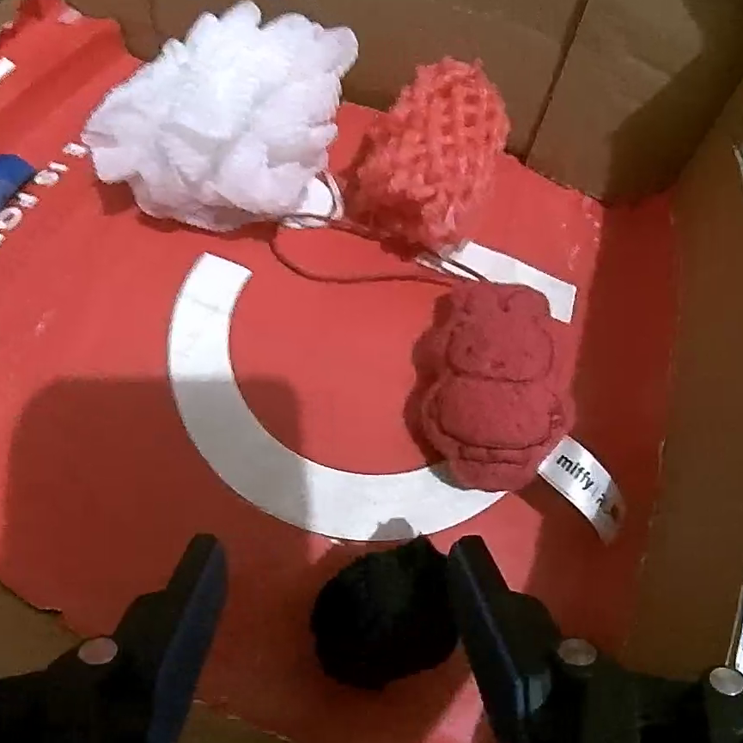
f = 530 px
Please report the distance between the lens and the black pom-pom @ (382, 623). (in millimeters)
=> About 117 millimeters from the camera.
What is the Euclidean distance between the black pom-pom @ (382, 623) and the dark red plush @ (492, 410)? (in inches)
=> Roughly 2.5 inches.
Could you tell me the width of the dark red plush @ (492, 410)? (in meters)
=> The dark red plush @ (492, 410): about 0.041 meters.
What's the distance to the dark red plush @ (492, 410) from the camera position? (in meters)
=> It's about 0.139 meters away.
